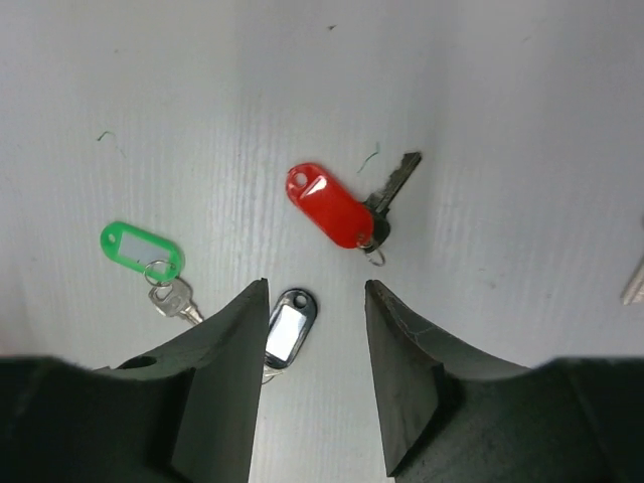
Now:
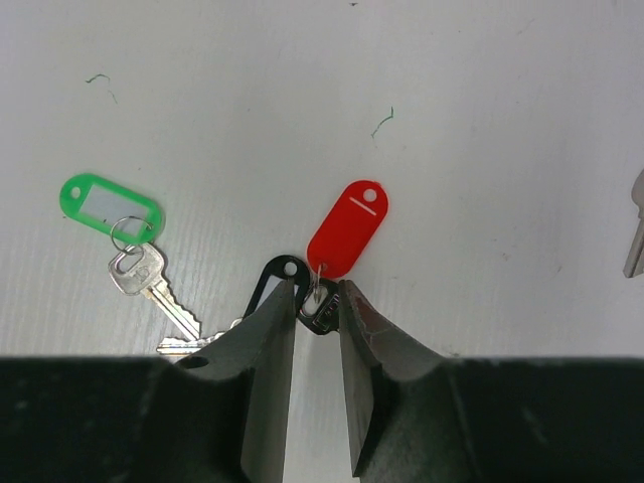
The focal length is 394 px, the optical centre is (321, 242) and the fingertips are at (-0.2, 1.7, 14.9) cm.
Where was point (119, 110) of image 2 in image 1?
[129, 164]
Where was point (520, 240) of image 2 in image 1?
[509, 270]
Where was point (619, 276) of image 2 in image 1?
[613, 303]
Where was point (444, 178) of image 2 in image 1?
[432, 212]
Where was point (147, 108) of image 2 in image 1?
[151, 160]
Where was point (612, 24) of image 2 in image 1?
out of view
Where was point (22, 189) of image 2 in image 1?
[73, 237]
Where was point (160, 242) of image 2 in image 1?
[184, 275]
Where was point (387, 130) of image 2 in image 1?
[373, 166]
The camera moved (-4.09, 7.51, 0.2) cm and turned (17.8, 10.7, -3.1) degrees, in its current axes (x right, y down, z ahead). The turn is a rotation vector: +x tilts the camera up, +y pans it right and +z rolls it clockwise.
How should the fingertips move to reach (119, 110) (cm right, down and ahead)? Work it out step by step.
Match in image 1: (129, 164)
Lens distortion: small
Corrected for the turn = (129, 164) rotated by (-17.8, -10.7, 3.1) degrees = (34, 273)
Disparity in y = 273 − 110 = 163 px
Pixels from centre = 273 − 242 = 31 px
Depth = (focal length × move down − pixels from centre × move ahead) / disparity = (394 × 7.51 − 31 × 0.2) / 163 = (2958.94 − 6.2) / 163 = 2952.74 / 163 = 18.1 cm
Right of the camera ≈ -9.4 cm
Down from the camera ≈ -6.2 cm
Offset = (right, down, depth) − fingertips = (-9.4, -6.2, 18.1) − (-0.2, 1.7, 14.9) = (-9.2, -7.9, 3.2) cm
Between the fingers? no
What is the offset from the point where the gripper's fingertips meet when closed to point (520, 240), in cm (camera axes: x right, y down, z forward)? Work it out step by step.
Match in image 1: (509, 270)
Lens distortion: small
Corrected for the turn = (509, 270) rotated by (-17.8, -10.7, 3.1) degrees = (430, 402)
Disparity in y = 402 − 240 = 162 px
Pixels from centre = 402 − 242 = 160 px
Depth = (focal length × move down − pixels from centre × move ahead) / disparity = (394 × 7.51 − 160 × 0.2) / 162 = (2958.94 − 32) / 162 = 2926.94 / 162 = 18.1 cm
Right of the camera = (x − centre x) × depth / focal length = (520 − 321) × 18.1 / 394 = 9.1 cm
Down from the camera = (y − centre y) × depth / focal length = (240 − 242) × 18.1 / 394 = -0.1 cm
Offset = (right, down, depth) − fingertips = (9.1, -0.1, 18.1) − (-0.2, 1.7, 14.9) = (9.3, -1.8, 3.2) cm
Between the fingers? no
